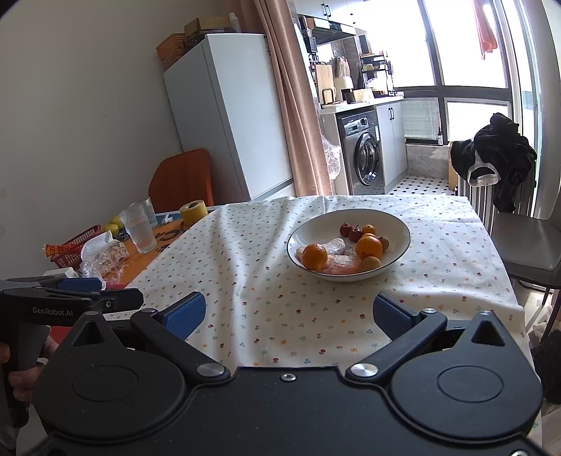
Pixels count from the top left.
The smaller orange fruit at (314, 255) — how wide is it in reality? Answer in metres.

The real width of the smaller orange fruit at (314, 255) is roughly 0.036 metres.

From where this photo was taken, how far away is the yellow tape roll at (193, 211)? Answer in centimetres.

The camera sees the yellow tape roll at (193, 211) at a depth of 72.3 centimetres.

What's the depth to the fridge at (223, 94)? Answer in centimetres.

The fridge at (223, 94) lies at roughly 104.0 centimetres from the camera.

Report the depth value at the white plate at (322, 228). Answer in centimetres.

The depth of the white plate at (322, 228) is 49.6 centimetres.

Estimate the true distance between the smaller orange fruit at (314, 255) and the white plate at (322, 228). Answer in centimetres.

The smaller orange fruit at (314, 255) and the white plate at (322, 228) are 14.2 centimetres apart.

